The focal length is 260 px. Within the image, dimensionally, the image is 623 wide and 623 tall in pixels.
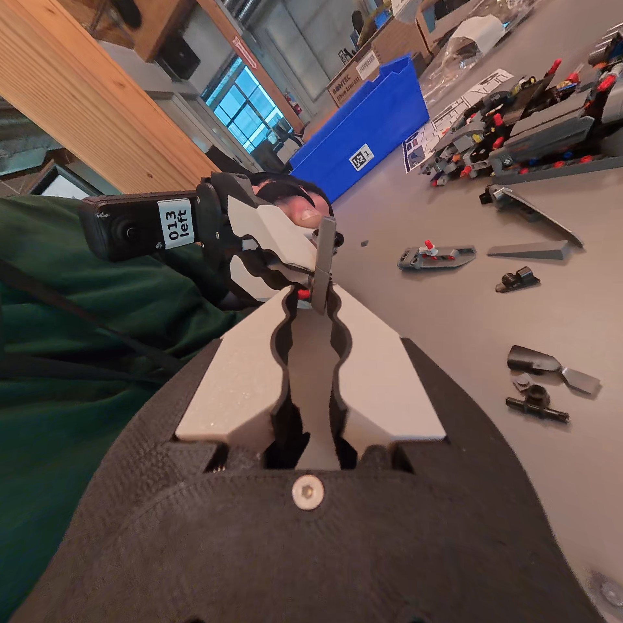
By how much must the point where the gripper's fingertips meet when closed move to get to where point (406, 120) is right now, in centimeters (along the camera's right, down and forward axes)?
(17.0, -33.0, 31.9)

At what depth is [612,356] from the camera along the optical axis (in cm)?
12.6

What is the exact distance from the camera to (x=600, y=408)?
4.65 inches

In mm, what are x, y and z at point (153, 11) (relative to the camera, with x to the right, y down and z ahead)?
(-2152, -4095, 3564)

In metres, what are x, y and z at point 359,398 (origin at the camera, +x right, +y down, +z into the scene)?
(0.013, 0.024, 0.072)

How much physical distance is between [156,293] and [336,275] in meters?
0.221

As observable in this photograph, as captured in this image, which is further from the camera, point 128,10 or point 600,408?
point 128,10

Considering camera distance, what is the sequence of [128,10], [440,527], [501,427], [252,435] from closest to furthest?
1. [440,527]
2. [252,435]
3. [501,427]
4. [128,10]

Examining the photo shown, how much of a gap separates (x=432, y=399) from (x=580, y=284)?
0.505ft

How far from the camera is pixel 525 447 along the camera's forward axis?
5.00 inches

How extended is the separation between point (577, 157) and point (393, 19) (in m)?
0.815

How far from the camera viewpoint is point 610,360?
12.5 centimetres

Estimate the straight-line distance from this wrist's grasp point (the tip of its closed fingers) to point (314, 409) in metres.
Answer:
0.133

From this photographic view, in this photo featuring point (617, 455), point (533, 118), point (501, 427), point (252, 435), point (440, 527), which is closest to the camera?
point (440, 527)

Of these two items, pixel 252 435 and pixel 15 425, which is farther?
pixel 15 425

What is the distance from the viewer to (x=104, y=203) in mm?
176

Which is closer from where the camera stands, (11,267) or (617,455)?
(617,455)

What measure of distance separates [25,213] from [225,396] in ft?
1.173

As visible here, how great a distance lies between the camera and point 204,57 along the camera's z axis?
464.1 cm

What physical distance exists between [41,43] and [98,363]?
68.6 centimetres

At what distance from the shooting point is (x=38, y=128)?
2.794 metres

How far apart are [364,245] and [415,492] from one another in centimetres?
33.4

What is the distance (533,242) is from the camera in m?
0.189

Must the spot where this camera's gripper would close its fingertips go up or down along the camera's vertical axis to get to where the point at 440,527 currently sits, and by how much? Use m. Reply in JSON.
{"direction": "down", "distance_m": 0.052}

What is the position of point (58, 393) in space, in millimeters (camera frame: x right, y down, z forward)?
(-194, 63, 200)

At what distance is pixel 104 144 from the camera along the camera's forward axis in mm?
591

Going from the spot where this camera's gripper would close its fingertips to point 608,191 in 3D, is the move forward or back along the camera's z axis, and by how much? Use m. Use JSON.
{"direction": "forward", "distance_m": 0.022}
